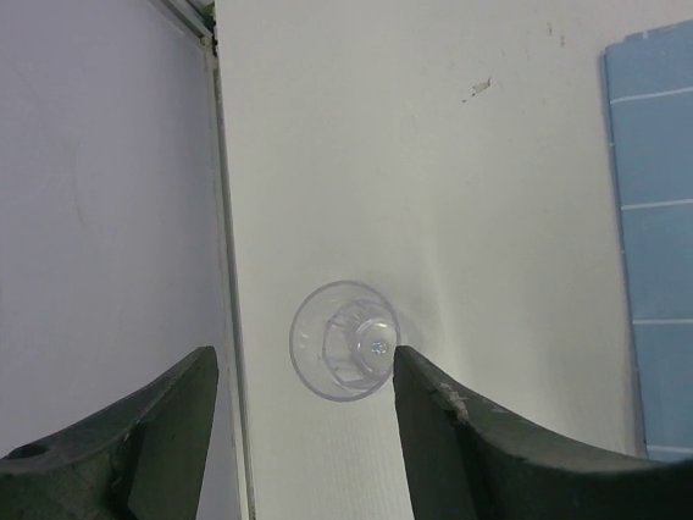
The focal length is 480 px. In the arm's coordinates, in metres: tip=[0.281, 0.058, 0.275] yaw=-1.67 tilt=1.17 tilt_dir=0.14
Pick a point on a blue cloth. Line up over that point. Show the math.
Blue cloth: pixel (648, 70)
Going straight down, the gripper lands at: (469, 381)
Error right in the image ≈ 0.149 m
Error up in the image ≈ 0.222 m
Image right, in the arm's axes = (cos(yaw), sin(yaw)) = (cos(-1.67), sin(-1.67)) = (-0.099, -0.995)
Image up, in the arm's axes = (-sin(yaw), cos(yaw)) = (0.995, -0.099)
Move = error right × image right + error up × image up = 0.149 × (-0.099, -0.995) + 0.222 × (0.995, -0.099) = (0.206, -0.170) m
New position = tip + move = (0.281, 0.058) + (0.206, -0.170) = (0.487, -0.112) m
Distance to move = √(0.206² + (-0.170)²) = 0.267 m
Lined up before moving (within 0.02 m)? 0.267 ≥ 0.02, so no
